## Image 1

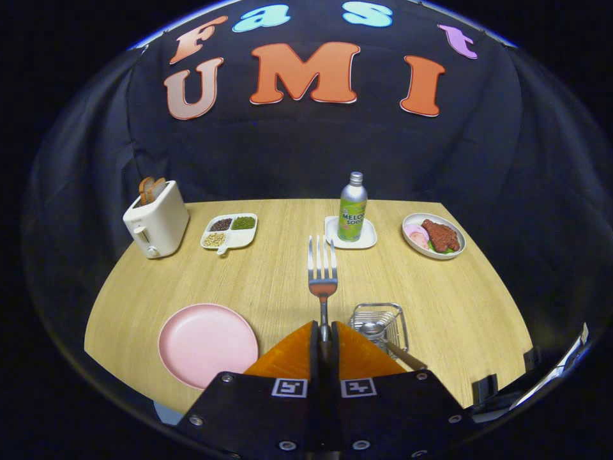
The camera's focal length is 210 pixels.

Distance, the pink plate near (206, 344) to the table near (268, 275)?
~0.225 meters
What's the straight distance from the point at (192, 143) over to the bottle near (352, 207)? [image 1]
~0.726 meters
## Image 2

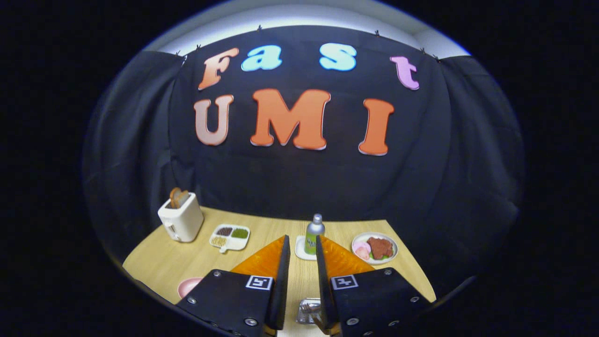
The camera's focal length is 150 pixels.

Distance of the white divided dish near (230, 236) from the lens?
~0.531 meters
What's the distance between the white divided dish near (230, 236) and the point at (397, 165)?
~0.859 meters
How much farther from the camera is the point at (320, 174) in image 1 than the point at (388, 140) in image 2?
0.127 meters
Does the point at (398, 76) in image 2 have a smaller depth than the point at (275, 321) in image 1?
no
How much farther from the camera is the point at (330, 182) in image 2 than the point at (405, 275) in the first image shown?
0.313 meters
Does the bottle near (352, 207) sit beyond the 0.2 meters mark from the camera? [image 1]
yes
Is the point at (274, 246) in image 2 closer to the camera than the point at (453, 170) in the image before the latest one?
yes
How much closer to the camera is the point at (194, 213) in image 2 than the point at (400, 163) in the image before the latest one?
0.164 meters
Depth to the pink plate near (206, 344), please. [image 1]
~0.298 meters
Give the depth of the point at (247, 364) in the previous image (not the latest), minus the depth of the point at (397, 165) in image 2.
-0.401 meters
